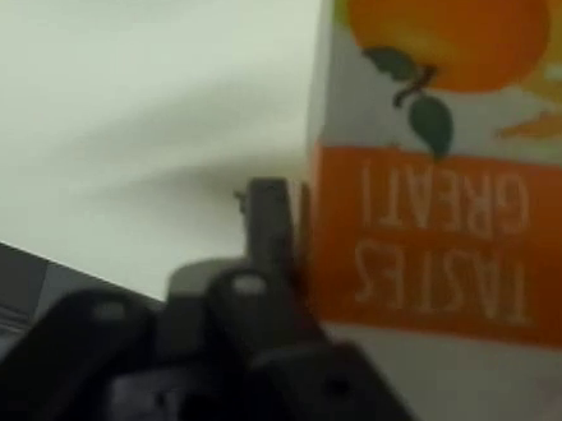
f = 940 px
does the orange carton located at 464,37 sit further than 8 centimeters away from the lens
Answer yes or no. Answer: Yes.
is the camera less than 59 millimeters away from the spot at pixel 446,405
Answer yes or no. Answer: No.
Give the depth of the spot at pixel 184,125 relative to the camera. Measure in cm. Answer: 30.7 centimeters.
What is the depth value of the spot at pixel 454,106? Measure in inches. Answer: 5.7 inches.
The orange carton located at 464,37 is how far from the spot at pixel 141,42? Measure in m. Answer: 0.125 meters.
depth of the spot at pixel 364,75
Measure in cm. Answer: 14.7 centimeters.
